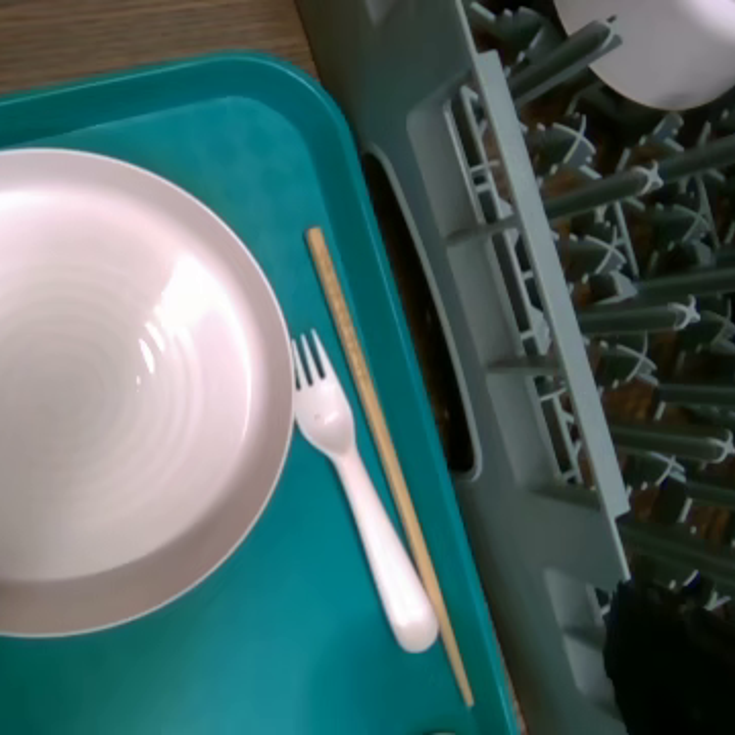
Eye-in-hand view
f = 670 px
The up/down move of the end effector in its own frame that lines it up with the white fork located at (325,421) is 7.7 centimetres down.
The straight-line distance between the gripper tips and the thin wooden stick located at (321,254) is 21.5 centimetres.
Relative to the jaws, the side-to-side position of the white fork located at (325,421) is 1.5 centimetres to the right.
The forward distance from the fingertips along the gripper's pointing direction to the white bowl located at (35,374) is 16.6 centimetres.
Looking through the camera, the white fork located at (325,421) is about 29.2 centimetres away.
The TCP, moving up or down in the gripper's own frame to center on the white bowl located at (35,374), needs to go 4.6 centimetres down.
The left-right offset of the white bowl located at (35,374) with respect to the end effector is 10.2 centimetres to the left.
